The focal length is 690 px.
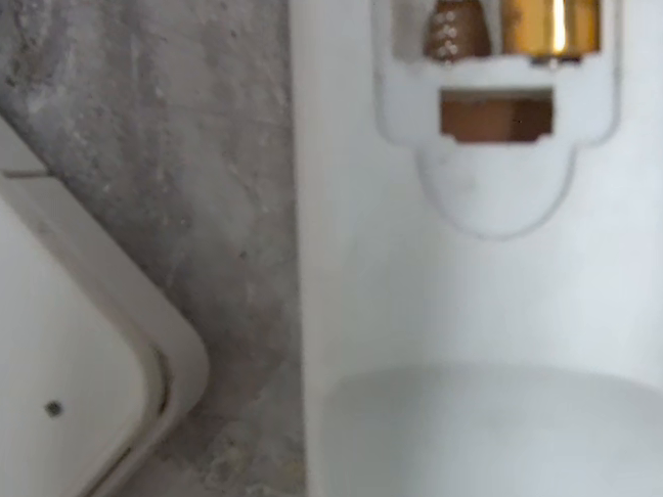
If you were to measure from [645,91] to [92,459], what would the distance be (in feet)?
0.27

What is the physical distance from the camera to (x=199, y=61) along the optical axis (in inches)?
4.23

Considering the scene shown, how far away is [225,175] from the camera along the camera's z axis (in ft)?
0.35

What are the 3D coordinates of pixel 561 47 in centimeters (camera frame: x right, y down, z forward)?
(2.3, -1.9, 6.7)

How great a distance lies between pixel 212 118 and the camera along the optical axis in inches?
4.24

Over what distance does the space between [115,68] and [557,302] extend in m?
0.07

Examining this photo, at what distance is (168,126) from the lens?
0.11 m

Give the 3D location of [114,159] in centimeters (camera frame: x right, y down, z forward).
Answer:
(-3.1, -1.2, 11.5)

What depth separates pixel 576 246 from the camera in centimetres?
6.9

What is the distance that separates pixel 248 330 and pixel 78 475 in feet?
0.09

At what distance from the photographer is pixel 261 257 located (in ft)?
0.35

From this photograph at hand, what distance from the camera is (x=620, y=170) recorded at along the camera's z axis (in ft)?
0.22

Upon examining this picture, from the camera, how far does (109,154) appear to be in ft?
0.38

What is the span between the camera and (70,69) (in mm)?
116

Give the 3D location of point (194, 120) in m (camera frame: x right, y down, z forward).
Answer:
(-0.018, -0.017, 0.109)
